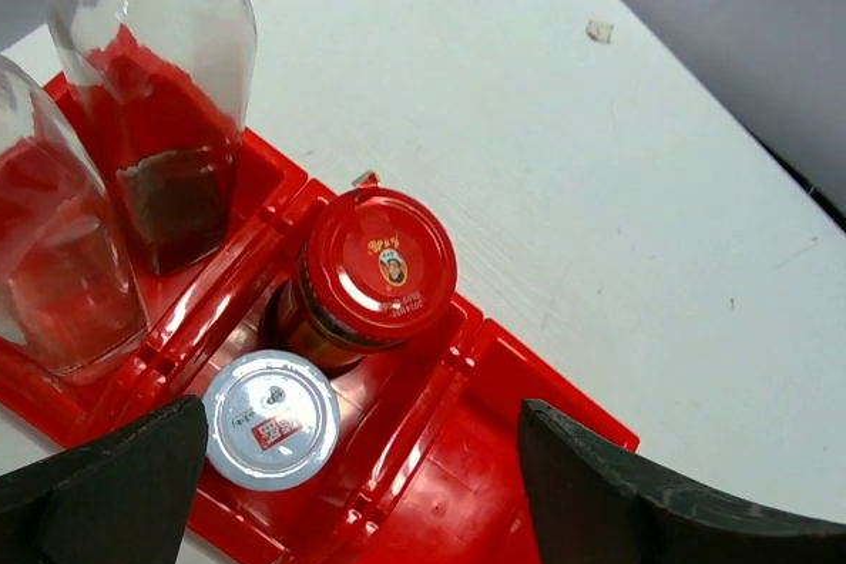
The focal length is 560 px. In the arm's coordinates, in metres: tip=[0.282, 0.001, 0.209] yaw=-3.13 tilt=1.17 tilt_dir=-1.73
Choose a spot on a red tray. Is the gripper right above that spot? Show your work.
Red tray: at (405, 544)
Going straight down, the gripper lands at: (281, 440)
Gap right in the picture ≈ 0.098 m
Gap up in the picture ≈ -0.053 m
Picture right, in the arm's axes = (cos(yaw), sin(yaw)) = (cos(-3.13), sin(-3.13)) = (-1.000, -0.012)
Picture up, in the arm's axes = (-sin(yaw), cos(yaw)) = (0.012, -1.000)
Move = gap right · picture right + gap up · picture up = 0.098 · (-1.000, -0.012) + (-0.053) · (0.012, -1.000) = (-0.099, 0.052) m
Target = tip + move = (0.282, 0.001) + (-0.099, 0.052) = (0.183, 0.053) m
Length of the move = √((-0.099)² + 0.052²) = 0.112 m
Lined up (within 0.02 m)? 0.112 ≥ 0.02, so no
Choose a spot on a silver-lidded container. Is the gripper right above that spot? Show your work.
Silver-lidded container: at (271, 406)
Going straight down, the gripper lands at: (281, 440)
Gap right in the picture ≈ -0.005 m
Gap up in the picture ≈ 0.015 m
Picture right, in the arm's axes = (cos(yaw), sin(yaw)) = (cos(-3.13), sin(-3.13)) = (-1.000, -0.012)
Picture up, in the arm's axes = (-sin(yaw), cos(yaw)) = (0.012, -1.000)
Move = gap right · picture right + gap up · picture up = -0.005 · (-1.000, -0.012) + 0.015 · (0.012, -1.000) = (0.005, -0.015) m
Target = tip + move = (0.282, 0.001) + (0.005, -0.015) = (0.287, -0.014) m
Length of the move = √(0.005² + (-0.015)²) = 0.016 m
Lined up (within 0.02 m)? 0.016 < 0.02, so yes
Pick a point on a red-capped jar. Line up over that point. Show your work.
Red-capped jar: at (372, 284)
Going straight down, the gripper lands at: (281, 440)
Gap right in the picture ≈ 0.025 m
Gap up in the picture ≈ 0.060 m
Picture right, in the arm's axes = (cos(yaw), sin(yaw)) = (cos(-3.13), sin(-3.13)) = (-1.000, -0.012)
Picture up, in the arm's axes = (-sin(yaw), cos(yaw)) = (0.012, -1.000)
Move = gap right · picture right + gap up · picture up = 0.025 · (-1.000, -0.012) + 0.060 · (0.012, -1.000) = (-0.024, -0.060) m
Target = tip + move = (0.282, 0.001) + (-0.024, -0.060) = (0.258, -0.059) m
Length of the move = √((-0.024)² + (-0.060)²) = 0.065 m
Lined up before the move (within 0.02 m)? 0.065 ≥ 0.02, so no
